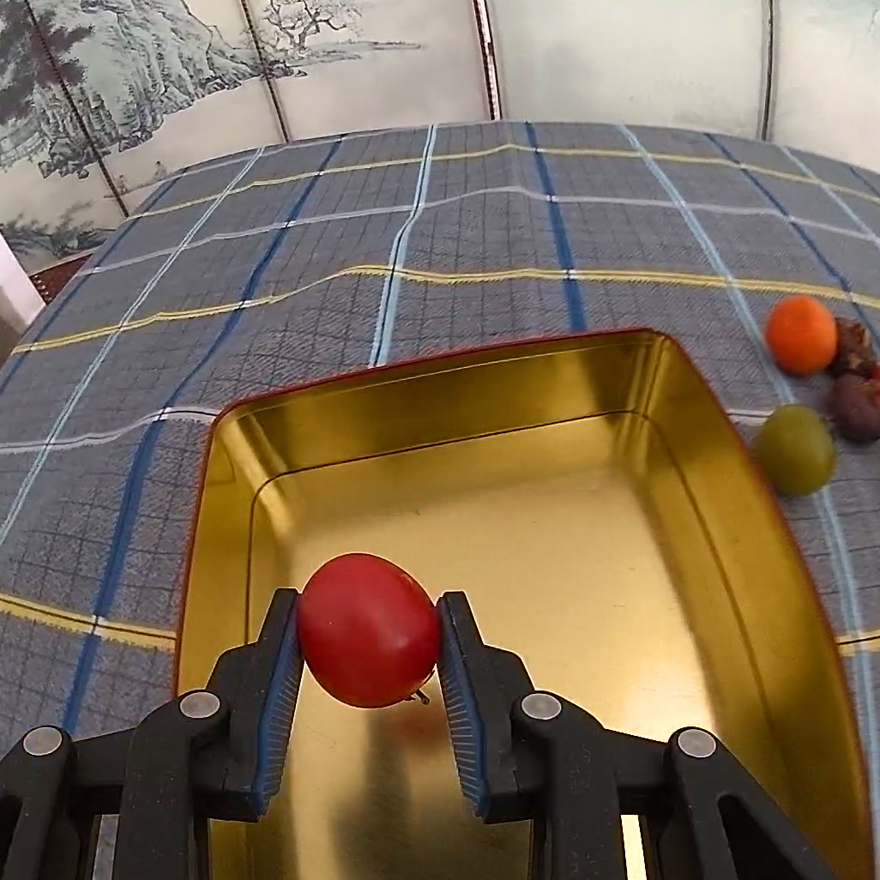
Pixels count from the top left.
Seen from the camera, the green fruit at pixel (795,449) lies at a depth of 15.0 cm.
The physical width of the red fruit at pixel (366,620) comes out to 3.3 cm.
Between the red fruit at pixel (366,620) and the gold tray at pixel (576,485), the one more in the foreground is the red fruit.
